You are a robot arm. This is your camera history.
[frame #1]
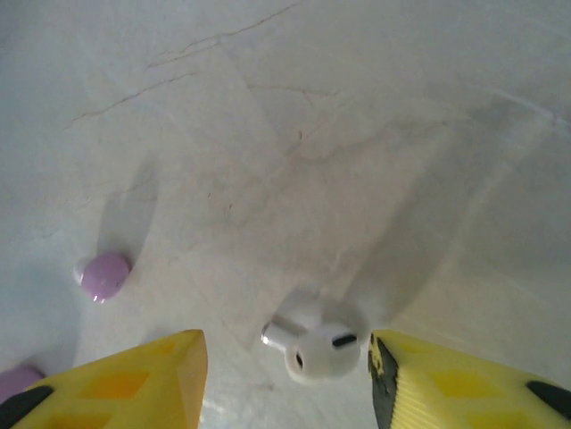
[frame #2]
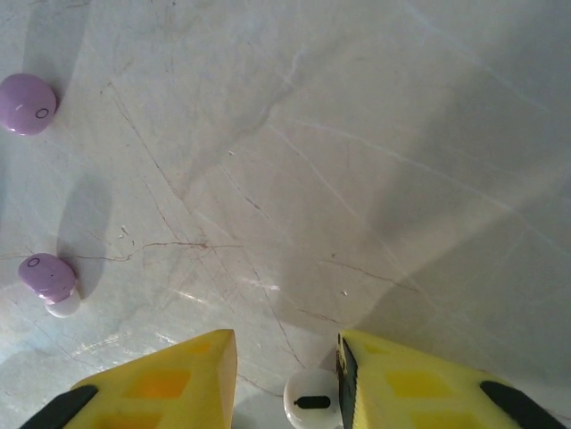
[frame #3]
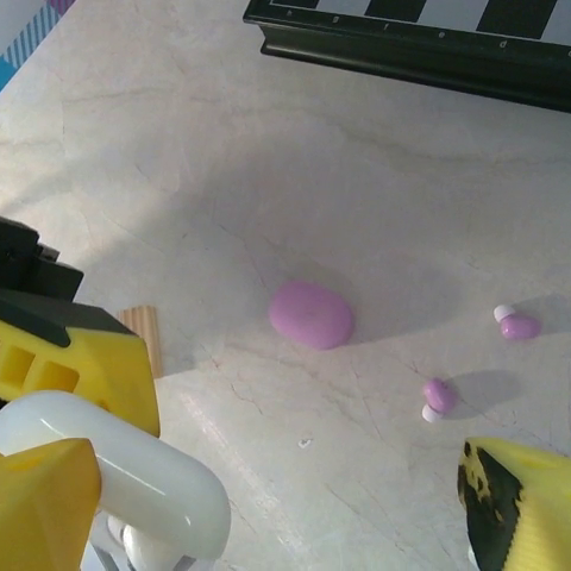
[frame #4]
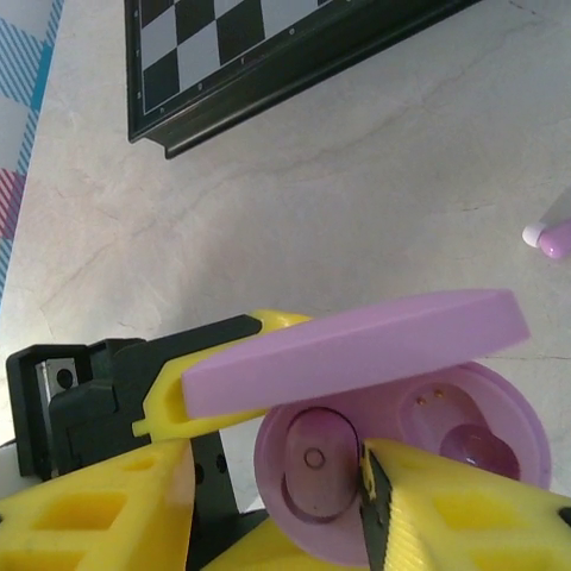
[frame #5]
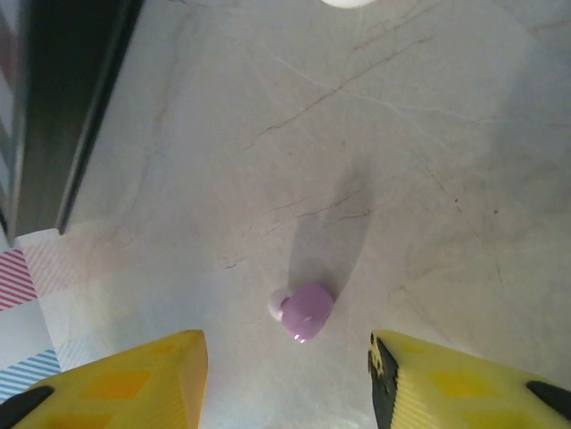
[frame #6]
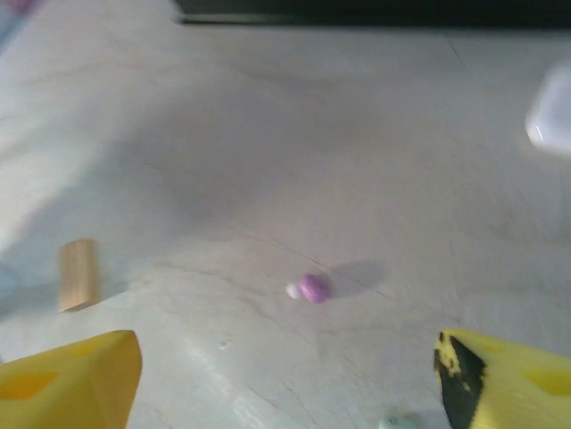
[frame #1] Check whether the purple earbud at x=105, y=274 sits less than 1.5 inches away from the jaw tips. No.
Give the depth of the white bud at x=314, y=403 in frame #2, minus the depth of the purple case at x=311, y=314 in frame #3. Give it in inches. -9
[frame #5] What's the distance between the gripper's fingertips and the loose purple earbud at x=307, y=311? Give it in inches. 1
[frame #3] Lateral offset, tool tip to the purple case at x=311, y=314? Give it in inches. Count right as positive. +1
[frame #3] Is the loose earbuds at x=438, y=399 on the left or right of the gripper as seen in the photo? right
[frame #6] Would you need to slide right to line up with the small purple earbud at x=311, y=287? Yes.
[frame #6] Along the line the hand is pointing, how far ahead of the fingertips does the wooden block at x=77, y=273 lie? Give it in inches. 7
